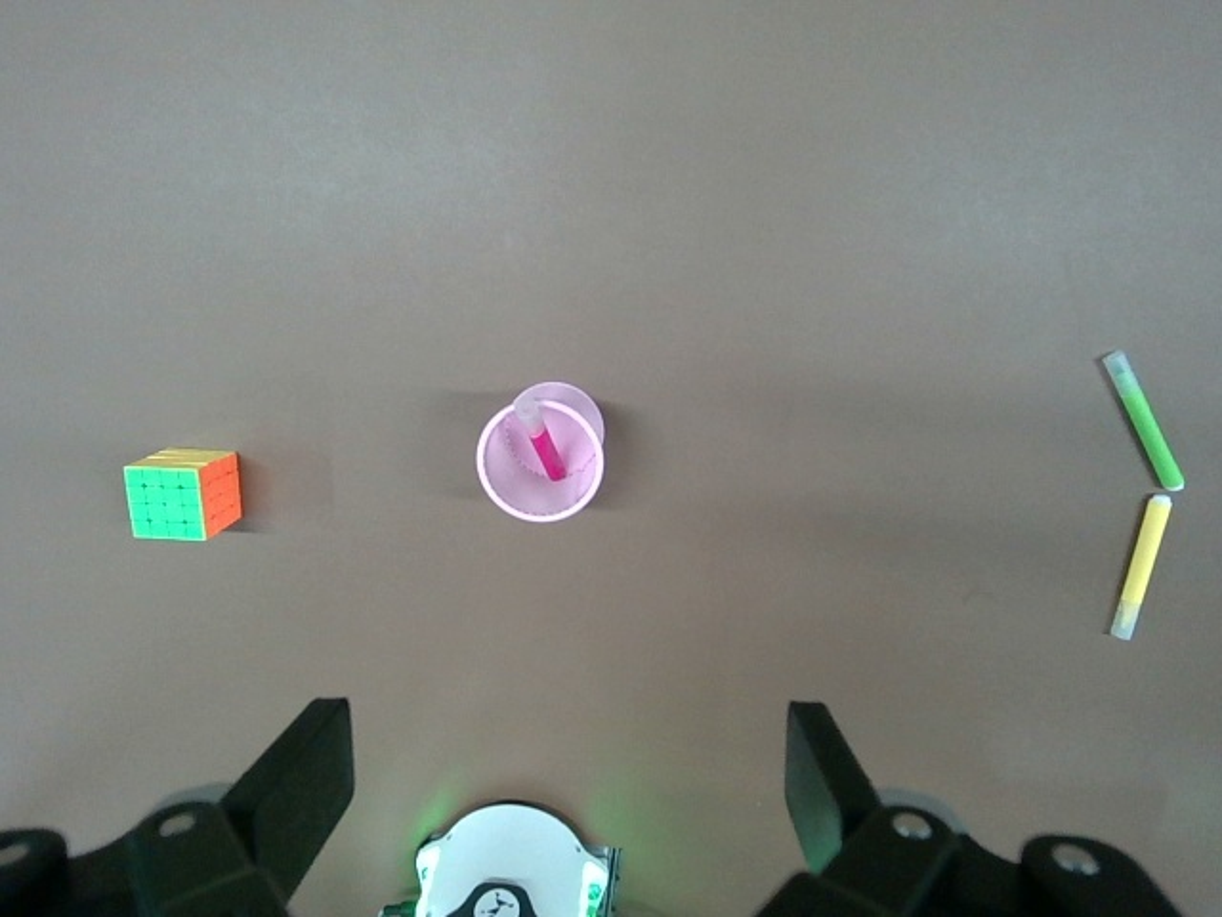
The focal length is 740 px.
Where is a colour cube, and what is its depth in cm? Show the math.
Position in the image: (184, 495)
Opposite edges: (183, 449), (183, 539)
Span in pixels = 539 - 449 = 90 px
Real span ≈ 7.7 cm
Distance from the camera = focal length * real span / span in pixels = 740 * 7.7 / 90 = 63.3 cm
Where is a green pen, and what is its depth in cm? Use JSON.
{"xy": [1117, 367], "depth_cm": 59.1}
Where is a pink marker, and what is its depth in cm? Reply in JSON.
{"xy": [527, 411], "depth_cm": 50.8}
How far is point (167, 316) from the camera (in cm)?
60.8
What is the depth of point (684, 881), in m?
0.739
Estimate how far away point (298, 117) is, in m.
0.565
